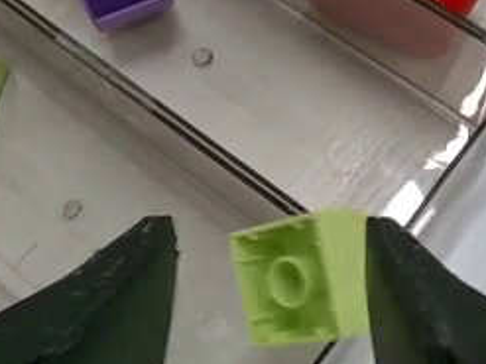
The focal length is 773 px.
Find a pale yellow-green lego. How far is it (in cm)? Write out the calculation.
Pixel: (299, 276)
Opposite edges: (295, 218), (307, 341)
Apparent span = sqrt((307 - 295)^2 + (341 - 218)^2) = 124 px
Physical span ≈ 3.1 cm
Depth = focal length * physical span / apparent span = 773 * 3.1 / 124 = 19.3 cm
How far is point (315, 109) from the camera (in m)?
0.30
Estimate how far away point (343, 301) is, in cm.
19.0
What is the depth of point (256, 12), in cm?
31.7
